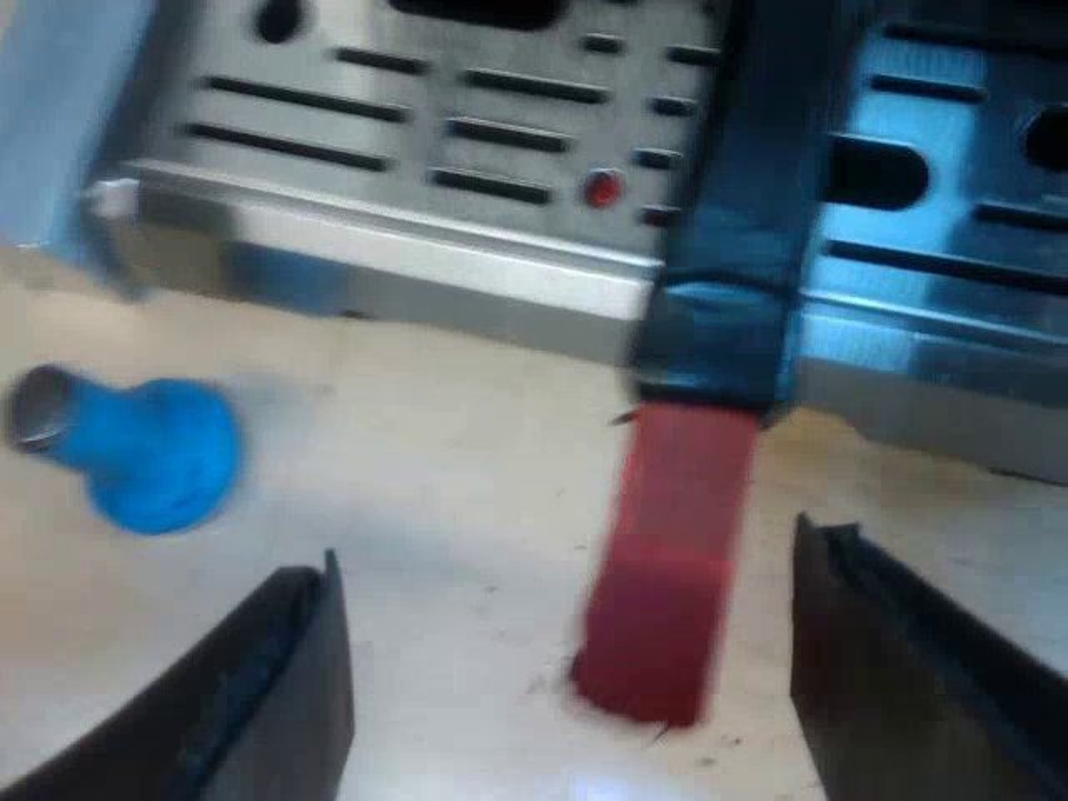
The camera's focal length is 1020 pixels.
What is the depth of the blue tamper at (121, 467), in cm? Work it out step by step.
Physical span ≈ 4.2 cm
Endpoints: (116, 524), (130, 386)
Span in pixels = √((130 - 116)² + (524 - 386)²) = 139 px
Distance from the camera = focal length × physical span / span in pixels = 1020 × 4.2 / 139 = 30.8 cm
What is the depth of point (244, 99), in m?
0.30
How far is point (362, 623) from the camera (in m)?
0.31
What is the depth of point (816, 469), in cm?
30.1
